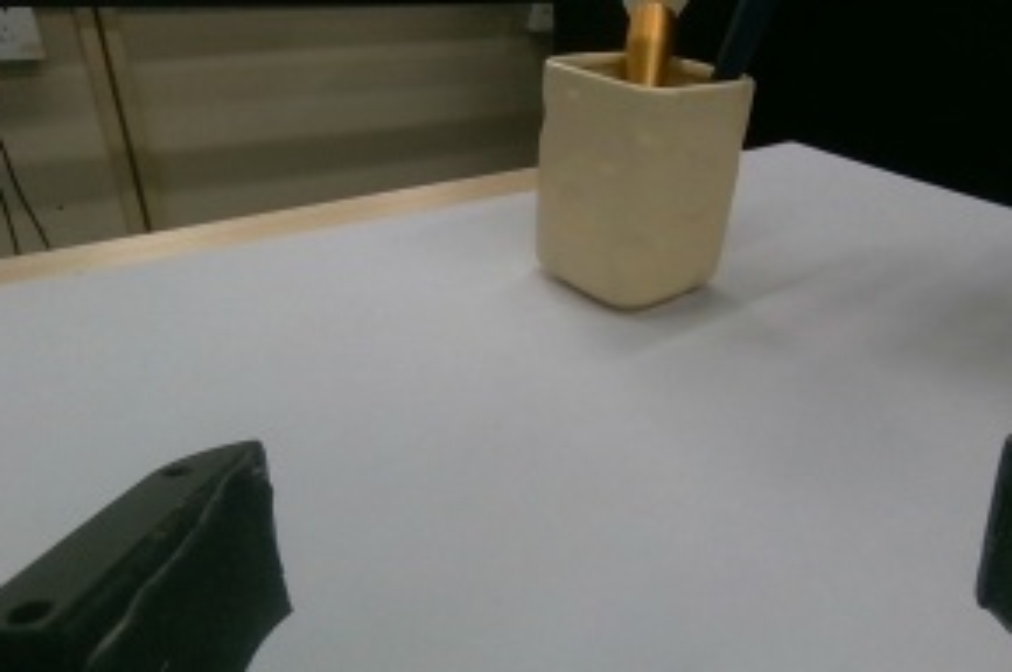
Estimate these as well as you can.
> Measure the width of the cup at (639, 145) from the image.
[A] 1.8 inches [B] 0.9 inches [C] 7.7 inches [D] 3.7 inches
D
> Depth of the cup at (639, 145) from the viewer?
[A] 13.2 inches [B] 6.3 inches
A
